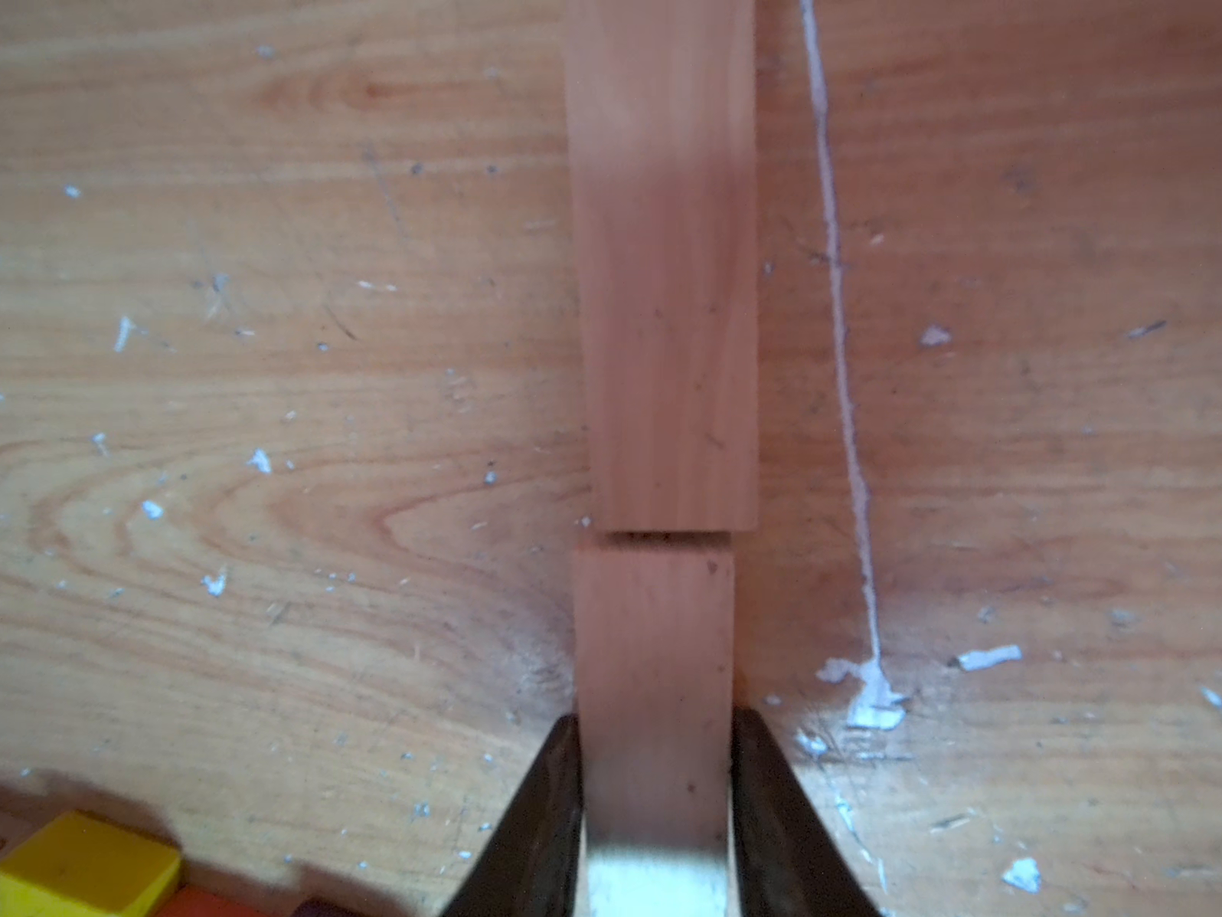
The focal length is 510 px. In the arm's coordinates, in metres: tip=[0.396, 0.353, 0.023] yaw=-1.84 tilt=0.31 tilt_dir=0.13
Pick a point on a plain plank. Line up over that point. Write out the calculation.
Plain plank: pixel (651, 635)
Spot straight below the gripper: (663, 741)
Offset right in the image ≈ -0.001 m
Offset up in the image ≈ 0.025 m
Image right, in the arm's axes = (cos(yaw), sin(yaw)) = (cos(-1.84), sin(-1.84)) = (-0.266, -0.964)
Image up, in the arm's axes = (-sin(yaw), cos(yaw)) = (0.964, -0.266)
Move = offset right × image right + offset up × image up = -0.001 × (-0.266, -0.964) + 0.025 × (0.964, -0.266) = (0.024, -0.006) m
Target = tip + move = (0.396, 0.353) + (0.024, -0.006) = (0.420, 0.347) m
Length of the move = √(0.024² + (-0.006)²) = 0.025 m
Already lined up (within 0.02 m)? 0.025 ≥ 0.02, so no
